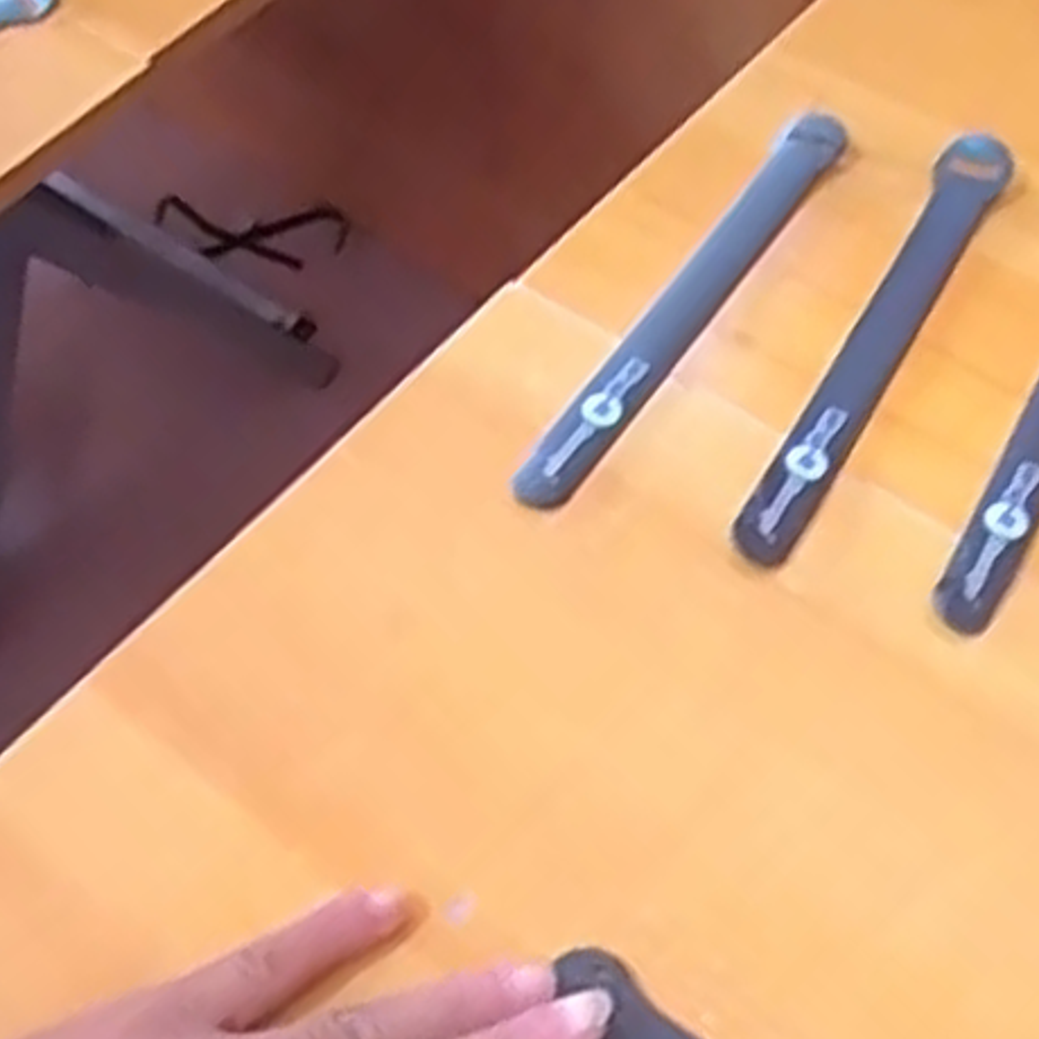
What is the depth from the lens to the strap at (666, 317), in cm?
50.7
